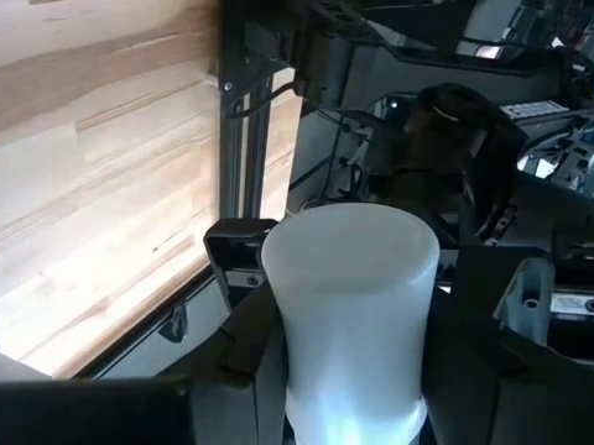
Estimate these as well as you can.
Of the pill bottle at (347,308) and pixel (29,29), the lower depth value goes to the pill bottle at (347,308).
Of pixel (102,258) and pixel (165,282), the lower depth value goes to pixel (102,258).
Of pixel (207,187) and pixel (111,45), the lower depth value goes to pixel (111,45).
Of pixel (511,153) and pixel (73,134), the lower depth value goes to pixel (511,153).
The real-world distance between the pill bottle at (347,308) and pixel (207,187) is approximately 48.5 cm.
